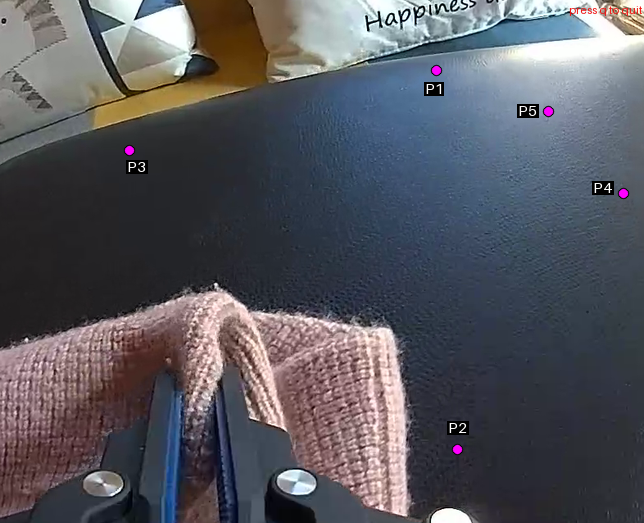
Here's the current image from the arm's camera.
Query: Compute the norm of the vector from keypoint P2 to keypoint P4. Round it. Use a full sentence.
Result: The Euclidean distance from keypoint P2 to keypoint P4 measures 13 cm.
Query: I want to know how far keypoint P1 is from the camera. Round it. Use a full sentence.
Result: From the lens, keypoint P1 is about 26 cm away.
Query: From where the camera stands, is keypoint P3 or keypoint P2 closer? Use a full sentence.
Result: Between keypoint P3 and keypoint P2, the one that comes first in depth is keypoint P2.
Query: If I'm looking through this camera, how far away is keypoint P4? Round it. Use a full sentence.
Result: Keypoint P4 has a depth from the camera of 19 cm.
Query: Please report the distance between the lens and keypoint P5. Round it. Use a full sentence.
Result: Keypoint P5 appears at a camera distance of 23 cm.
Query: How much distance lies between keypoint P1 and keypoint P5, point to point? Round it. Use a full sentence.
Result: Keypoint P1 and keypoint P5 sit about 7 cm from each other.
